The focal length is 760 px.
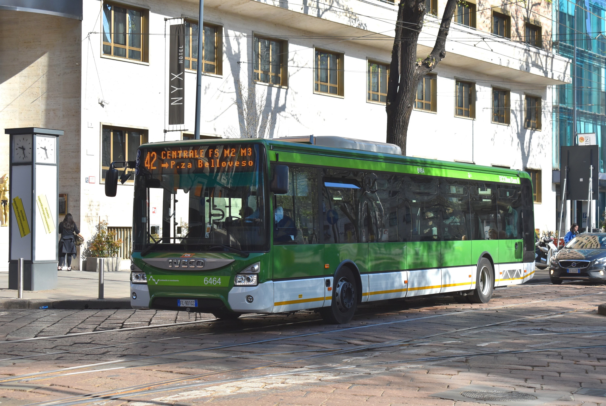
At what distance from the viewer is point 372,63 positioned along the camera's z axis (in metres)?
31.5

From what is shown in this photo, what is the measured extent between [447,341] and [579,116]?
41.3m

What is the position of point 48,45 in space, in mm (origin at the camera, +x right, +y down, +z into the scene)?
(-7614, -4699, 22750)

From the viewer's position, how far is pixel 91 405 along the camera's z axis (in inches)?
241

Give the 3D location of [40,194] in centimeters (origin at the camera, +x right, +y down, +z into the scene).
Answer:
(-565, -19, 1638)

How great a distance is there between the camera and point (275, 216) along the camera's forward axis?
10.5 metres

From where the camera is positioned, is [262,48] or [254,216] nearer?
[254,216]

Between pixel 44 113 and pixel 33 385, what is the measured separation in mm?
17210

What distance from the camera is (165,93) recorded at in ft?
79.0

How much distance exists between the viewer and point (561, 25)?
146 ft

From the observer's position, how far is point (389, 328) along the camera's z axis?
11.1 metres

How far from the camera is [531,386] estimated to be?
692cm

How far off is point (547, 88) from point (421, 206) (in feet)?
101

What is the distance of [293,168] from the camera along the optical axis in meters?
10.9

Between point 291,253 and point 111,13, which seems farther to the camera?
point 111,13

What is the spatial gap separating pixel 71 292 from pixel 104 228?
669 cm

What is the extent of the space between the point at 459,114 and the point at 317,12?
11356 mm

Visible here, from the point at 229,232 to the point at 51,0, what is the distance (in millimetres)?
14201

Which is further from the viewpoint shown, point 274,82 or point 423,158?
point 274,82

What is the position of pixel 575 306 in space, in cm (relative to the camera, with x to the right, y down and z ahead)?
(513, 195, 1432)

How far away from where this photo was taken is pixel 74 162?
2225cm

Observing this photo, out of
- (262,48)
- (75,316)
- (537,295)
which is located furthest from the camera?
(262,48)

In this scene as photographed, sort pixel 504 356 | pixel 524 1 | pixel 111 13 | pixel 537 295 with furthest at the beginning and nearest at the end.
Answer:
pixel 524 1, pixel 111 13, pixel 537 295, pixel 504 356
